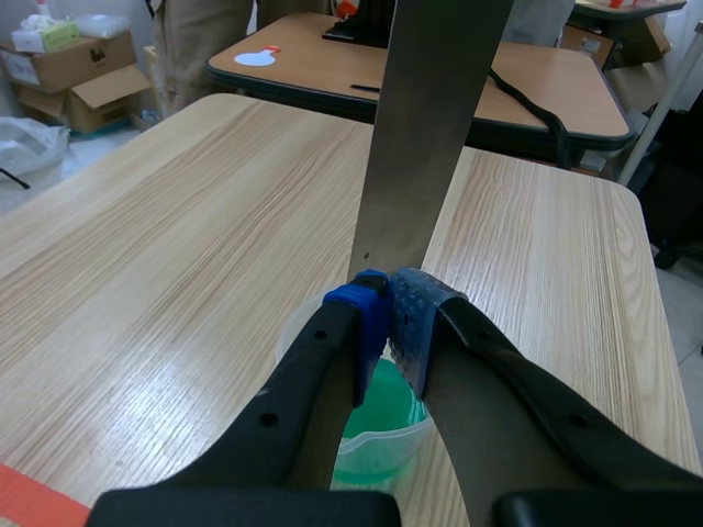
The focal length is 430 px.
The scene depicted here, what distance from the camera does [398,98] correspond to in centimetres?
12.8

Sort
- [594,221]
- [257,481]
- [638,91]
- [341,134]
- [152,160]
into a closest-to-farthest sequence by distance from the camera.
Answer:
[257,481], [594,221], [152,160], [341,134], [638,91]

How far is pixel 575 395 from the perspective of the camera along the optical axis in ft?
0.238

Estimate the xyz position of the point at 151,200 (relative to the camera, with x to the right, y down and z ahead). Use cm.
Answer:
(-21.0, -7.4, 44.2)

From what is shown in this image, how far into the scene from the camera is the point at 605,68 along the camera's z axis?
1.587 meters

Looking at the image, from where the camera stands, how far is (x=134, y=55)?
7.011ft

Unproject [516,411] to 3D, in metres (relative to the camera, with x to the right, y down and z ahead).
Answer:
(0.028, 0.024, 0.073)

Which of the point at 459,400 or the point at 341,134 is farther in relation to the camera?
the point at 341,134

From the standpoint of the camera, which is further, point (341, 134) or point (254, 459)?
point (341, 134)

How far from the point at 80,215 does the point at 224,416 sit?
0.901 feet

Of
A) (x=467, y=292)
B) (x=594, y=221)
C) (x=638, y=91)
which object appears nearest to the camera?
(x=467, y=292)

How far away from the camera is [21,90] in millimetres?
1888

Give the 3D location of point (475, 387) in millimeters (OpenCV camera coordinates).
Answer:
(24, 23, 86)

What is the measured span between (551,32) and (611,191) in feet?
2.148

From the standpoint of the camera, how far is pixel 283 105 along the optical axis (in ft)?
2.049

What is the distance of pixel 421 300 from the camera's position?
108mm

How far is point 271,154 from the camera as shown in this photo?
0.524 meters

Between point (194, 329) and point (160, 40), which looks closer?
point (194, 329)

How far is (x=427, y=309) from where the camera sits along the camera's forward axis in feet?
0.343

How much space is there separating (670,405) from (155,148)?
1.864ft

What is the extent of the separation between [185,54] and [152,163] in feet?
2.176

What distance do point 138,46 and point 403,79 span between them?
2631 millimetres

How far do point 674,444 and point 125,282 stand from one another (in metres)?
0.422
